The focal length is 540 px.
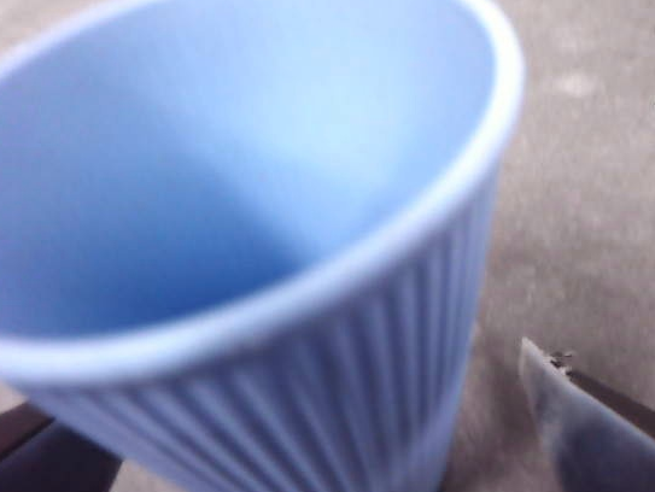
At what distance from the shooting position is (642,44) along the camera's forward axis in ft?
0.823

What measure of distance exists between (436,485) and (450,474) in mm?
12

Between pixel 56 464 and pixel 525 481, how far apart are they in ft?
0.343

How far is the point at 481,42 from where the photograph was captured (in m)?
0.072

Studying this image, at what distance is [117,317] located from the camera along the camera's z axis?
107 millimetres

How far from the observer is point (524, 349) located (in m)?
0.131

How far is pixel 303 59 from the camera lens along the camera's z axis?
10.9 centimetres

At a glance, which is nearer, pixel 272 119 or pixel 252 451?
pixel 252 451

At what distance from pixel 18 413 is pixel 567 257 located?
15.7 centimetres

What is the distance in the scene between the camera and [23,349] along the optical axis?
0.049 m

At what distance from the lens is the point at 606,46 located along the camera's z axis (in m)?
0.255

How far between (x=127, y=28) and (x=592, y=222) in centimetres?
15.5

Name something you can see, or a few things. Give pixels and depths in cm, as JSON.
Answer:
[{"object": "cup", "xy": [245, 211], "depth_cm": 13.4}]

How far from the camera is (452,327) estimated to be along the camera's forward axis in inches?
2.80

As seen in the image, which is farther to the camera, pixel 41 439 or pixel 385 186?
pixel 385 186

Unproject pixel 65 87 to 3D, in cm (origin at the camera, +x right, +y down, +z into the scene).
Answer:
(-4.6, -2.8, 9.8)

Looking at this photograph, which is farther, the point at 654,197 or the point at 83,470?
the point at 654,197

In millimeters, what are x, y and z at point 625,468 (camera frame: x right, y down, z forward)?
(52, 39, 93)
